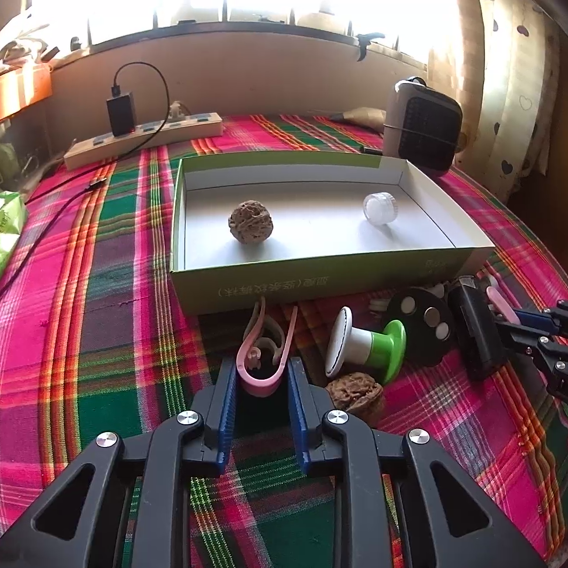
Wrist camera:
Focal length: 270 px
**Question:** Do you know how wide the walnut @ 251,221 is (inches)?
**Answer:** about 1 inch

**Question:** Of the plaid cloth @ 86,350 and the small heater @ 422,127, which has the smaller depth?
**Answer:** the plaid cloth

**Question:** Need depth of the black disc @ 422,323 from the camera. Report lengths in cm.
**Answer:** about 13 centimetres

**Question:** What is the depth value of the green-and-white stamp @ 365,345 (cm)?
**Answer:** about 11 centimetres

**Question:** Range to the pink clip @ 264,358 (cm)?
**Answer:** about 13 centimetres

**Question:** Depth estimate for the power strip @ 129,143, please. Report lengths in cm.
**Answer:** about 32 centimetres

